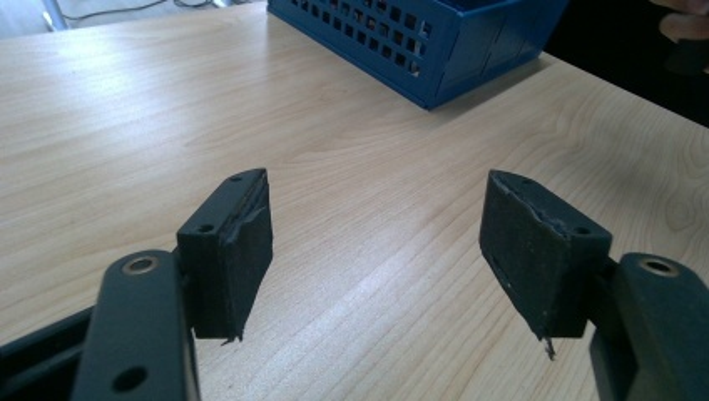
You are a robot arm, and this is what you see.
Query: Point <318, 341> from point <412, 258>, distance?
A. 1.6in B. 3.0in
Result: B.
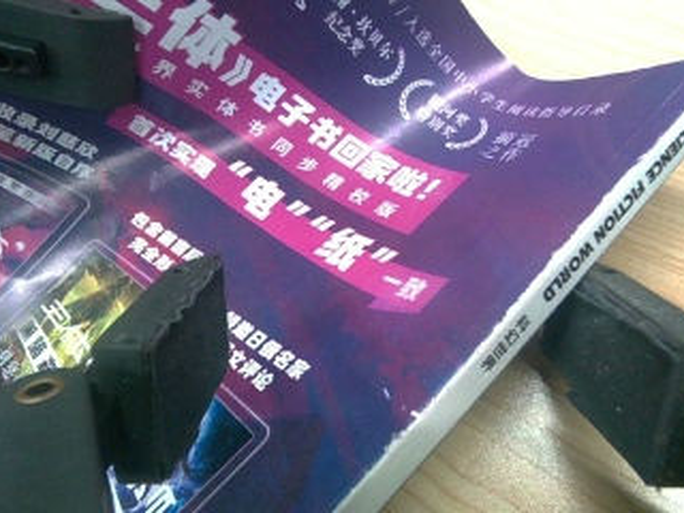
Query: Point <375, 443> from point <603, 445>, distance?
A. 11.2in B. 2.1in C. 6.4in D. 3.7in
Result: B.
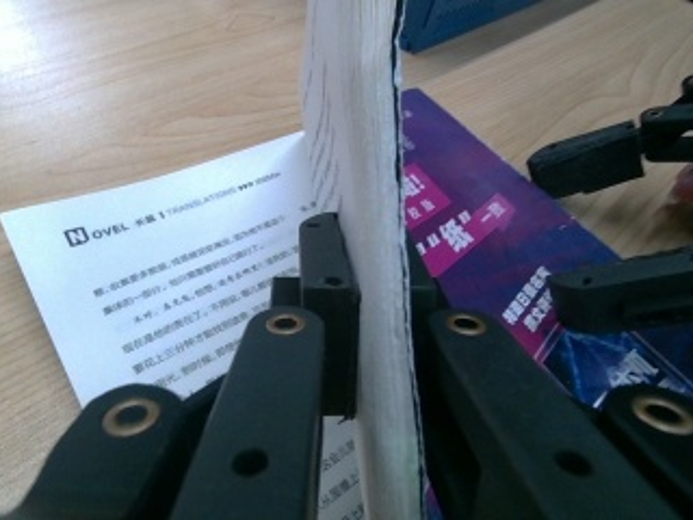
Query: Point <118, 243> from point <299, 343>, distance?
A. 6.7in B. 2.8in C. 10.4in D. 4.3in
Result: D.
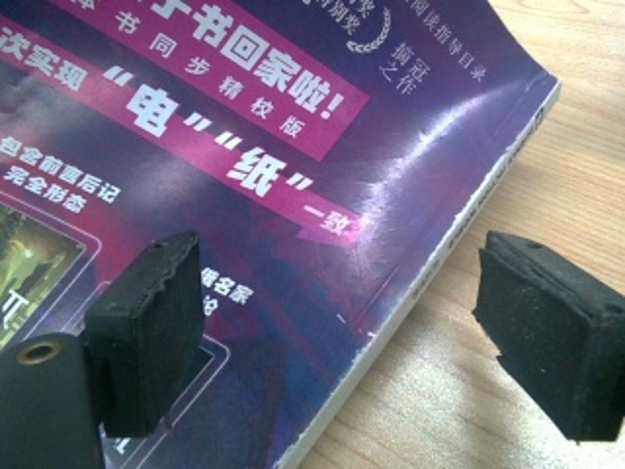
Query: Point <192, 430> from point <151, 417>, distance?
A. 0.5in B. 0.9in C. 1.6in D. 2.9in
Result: C.
